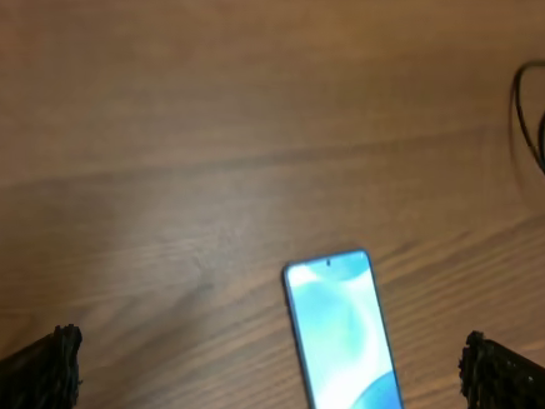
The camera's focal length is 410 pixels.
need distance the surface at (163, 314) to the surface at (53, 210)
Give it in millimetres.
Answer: Approximately 103 millimetres
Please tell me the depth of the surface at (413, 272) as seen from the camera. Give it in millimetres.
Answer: Approximately 357 millimetres
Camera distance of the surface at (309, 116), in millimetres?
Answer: Approximately 352 millimetres
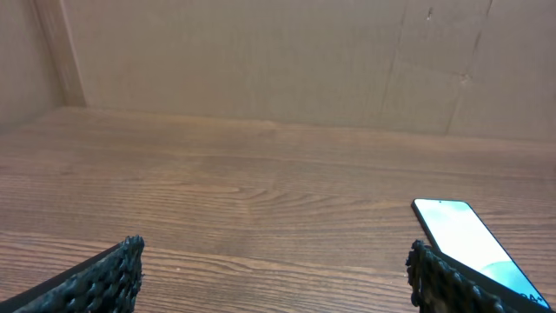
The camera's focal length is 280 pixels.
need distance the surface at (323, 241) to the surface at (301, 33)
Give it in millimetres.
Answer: Approximately 396 millimetres
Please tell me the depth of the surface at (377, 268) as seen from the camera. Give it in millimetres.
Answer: Approximately 297 millimetres
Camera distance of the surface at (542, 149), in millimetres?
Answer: Approximately 552 millimetres
